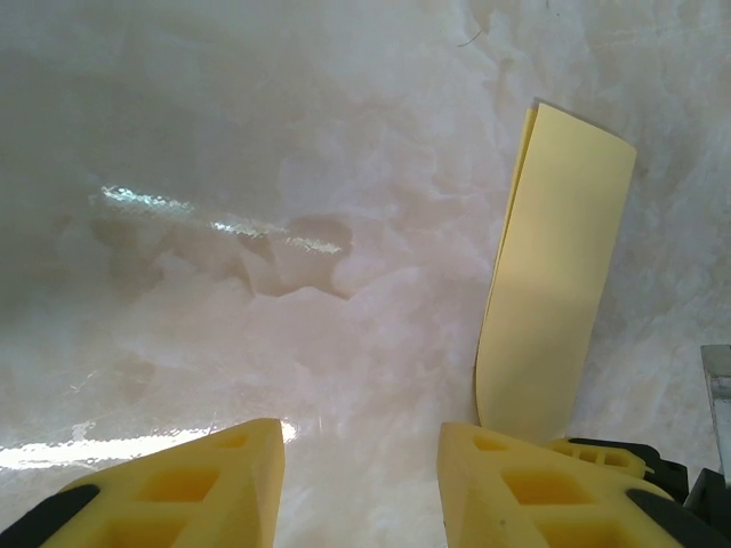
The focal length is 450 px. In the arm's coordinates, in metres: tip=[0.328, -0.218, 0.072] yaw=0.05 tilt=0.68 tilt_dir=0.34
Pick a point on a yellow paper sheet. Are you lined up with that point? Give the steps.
Yellow paper sheet: pixel (572, 176)
Going straight down, the gripper lands at: (246, 348)
Gap right in the image ≈ 0.168 m
Gap up in the image ≈ 0.047 m
Image right, in the arm's axes = (cos(yaw), sin(yaw)) = (cos(0.05), sin(0.05)) = (0.999, 0.050)
Image up, in the arm's axes = (-sin(yaw), cos(yaw)) = (-0.050, 0.999)
Move = gap right · image right + gap up · image up = 0.168 · (0.999, 0.050) + 0.047 · (-0.050, 0.999) = (0.165, 0.055) m
Target = tip + move = (0.328, -0.218) + (0.165, 0.055) = (0.493, -0.163) m
Length of the move = √(0.165² + 0.055²) = 0.174 m
Lined up (within 0.02 m)? 0.174 ≥ 0.02, so no
